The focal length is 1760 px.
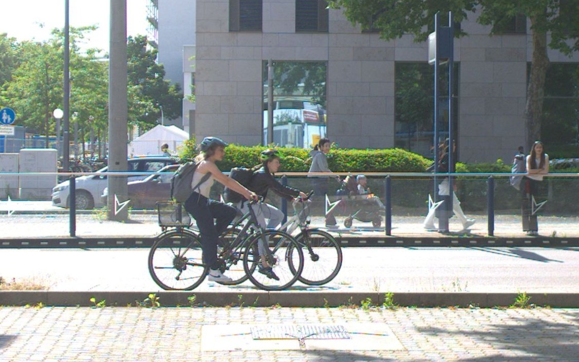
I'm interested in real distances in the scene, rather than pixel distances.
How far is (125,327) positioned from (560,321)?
3.74 meters

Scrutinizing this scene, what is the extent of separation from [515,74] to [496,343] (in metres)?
53.4

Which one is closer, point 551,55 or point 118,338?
point 118,338

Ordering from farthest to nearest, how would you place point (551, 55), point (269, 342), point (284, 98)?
point (284, 98)
point (551, 55)
point (269, 342)

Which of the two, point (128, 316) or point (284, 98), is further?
point (284, 98)

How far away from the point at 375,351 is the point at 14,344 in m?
2.77

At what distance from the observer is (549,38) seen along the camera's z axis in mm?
54646

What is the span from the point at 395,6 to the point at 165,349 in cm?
4379

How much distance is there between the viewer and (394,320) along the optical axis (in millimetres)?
15274

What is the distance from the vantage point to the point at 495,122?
6658 centimetres

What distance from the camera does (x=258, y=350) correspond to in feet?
44.4

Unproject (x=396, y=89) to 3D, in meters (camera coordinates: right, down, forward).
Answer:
(4.06, -3.45, 66.49)

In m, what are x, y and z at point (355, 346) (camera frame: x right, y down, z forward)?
(0.51, 1.27, 13.64)

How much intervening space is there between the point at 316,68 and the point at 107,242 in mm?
37812

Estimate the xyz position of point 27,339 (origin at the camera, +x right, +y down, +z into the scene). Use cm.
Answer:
(-206, 124, 1396)

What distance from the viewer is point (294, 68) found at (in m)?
66.8

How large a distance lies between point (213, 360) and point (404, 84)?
53.9 metres

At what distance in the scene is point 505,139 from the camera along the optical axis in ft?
218

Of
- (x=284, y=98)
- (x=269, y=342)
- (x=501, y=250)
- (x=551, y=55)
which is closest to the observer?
(x=269, y=342)

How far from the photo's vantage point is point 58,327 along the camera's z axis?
1458cm

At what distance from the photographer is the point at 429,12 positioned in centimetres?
5396

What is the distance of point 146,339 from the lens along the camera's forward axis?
46.2 ft

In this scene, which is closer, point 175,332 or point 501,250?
point 175,332
